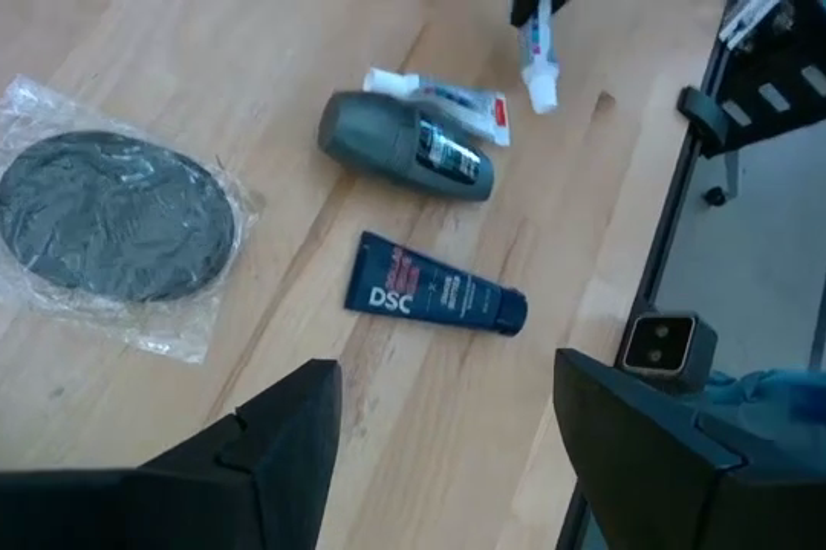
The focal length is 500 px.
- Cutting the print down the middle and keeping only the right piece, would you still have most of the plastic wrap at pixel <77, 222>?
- No
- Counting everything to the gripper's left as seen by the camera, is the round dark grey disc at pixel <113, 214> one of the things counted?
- Yes
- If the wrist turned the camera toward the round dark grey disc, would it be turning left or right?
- Left
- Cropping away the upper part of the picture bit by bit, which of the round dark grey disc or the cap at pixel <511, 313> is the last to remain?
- The cap
